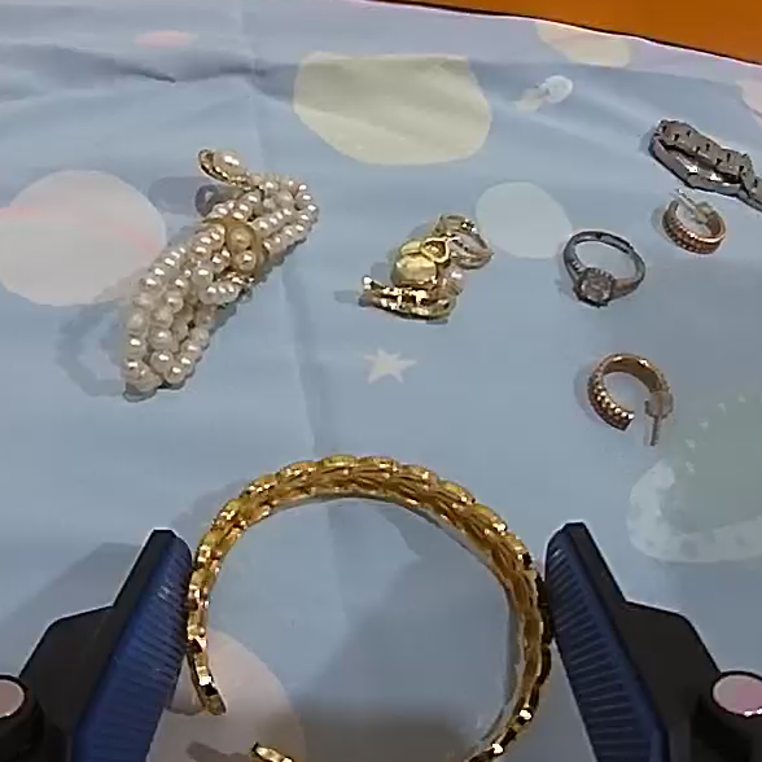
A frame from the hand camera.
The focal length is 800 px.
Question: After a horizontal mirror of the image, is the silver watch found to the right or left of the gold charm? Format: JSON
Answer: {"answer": "left"}

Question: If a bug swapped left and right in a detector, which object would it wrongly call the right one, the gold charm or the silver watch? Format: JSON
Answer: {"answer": "the gold charm"}

